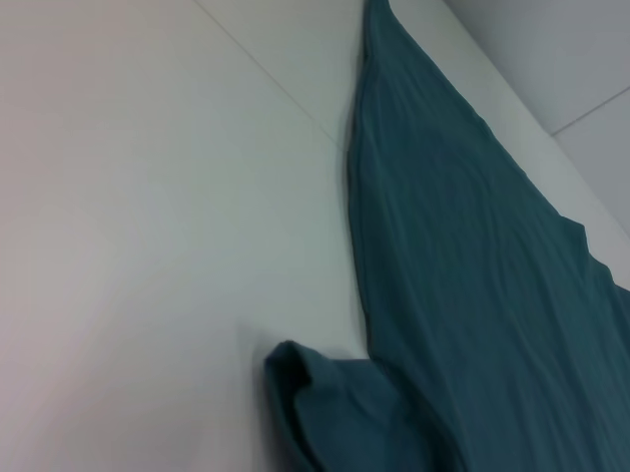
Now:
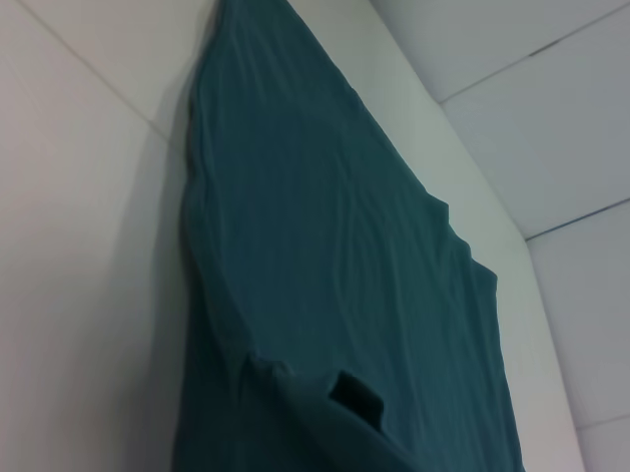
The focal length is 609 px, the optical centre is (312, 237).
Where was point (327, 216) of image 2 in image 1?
[479, 229]
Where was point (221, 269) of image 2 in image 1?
[408, 264]
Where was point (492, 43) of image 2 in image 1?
[603, 71]
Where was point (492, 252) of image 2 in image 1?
[629, 279]
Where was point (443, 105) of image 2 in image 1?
[556, 137]
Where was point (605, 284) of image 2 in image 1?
out of view
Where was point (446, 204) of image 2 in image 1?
[581, 226]
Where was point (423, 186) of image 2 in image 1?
[555, 209]
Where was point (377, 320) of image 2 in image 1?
[541, 330]
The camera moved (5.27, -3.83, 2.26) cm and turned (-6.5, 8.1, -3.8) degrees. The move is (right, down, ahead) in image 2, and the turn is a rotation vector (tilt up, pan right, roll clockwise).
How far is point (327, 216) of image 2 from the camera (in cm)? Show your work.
Same point in image 1: (479, 229)
Lens distortion: small
Corrected for the turn = (479, 229) rotated by (6.5, -8.1, 3.8) degrees = (393, 169)
Shift in x = 393 − 327 = 66 px
Pixels from centre = 393 − 312 = 81 px
Depth = (focal length × move right − pixels from centre × move ahead) ÷ shift = (609 × 5.27 − 81 × 2.26) ÷ 66 = (3209.43 − 183.06) ÷ 66 = 3026.37 ÷ 66 = 45.9 cm
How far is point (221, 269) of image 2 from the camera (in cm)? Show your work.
Same point in image 1: (408, 264)
Lens distortion: small
Corrected for the turn = (408, 264) rotated by (6.5, -8.1, 3.8) degrees = (321, 198)
Shift in x = 321 − 221 = 100 px
Pixels from centre = 321 − 312 = 9 px
Depth = (focal length × move right − pixels from centre × move ahead) ÷ shift = (609 × 5.27 − 9 × 2.26) ÷ 100 = (3209.43 − 20.34) ÷ 100 = 3189.09 ÷ 100 = 31.9 cm
